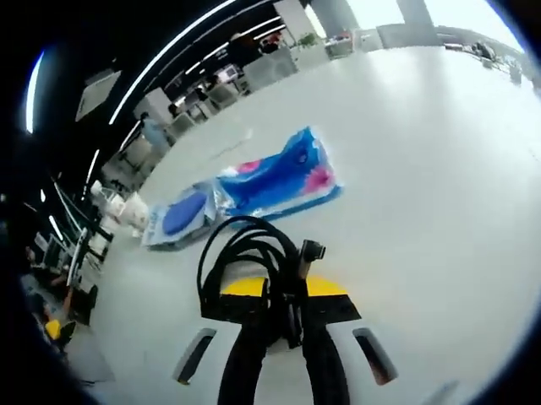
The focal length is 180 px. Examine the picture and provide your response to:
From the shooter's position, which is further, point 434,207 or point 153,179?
point 153,179

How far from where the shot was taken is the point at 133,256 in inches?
11.41

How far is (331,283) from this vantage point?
0.300 ft

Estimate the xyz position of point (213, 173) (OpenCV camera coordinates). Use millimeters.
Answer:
(-126, -46, 322)

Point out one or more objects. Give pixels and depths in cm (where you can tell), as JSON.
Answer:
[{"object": "coiled black cable", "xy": [243, 251]}, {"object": "white table", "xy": [423, 168], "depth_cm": 12.8}]

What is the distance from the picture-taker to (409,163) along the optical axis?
0.456ft

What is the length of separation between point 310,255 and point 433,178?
0.428 ft

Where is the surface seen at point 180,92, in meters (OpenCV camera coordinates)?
(-1.956, -2.081, 2.676)

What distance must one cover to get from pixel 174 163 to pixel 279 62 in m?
1.143

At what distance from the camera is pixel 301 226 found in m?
0.156

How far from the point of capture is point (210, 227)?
0.705 feet

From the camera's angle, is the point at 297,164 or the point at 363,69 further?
the point at 363,69

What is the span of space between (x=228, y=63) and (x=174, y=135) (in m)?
1.631

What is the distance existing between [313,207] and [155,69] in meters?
5.944

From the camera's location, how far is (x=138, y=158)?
367.8 centimetres

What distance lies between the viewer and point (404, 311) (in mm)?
73

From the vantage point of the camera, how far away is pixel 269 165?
0.195m

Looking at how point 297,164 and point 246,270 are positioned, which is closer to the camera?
point 246,270
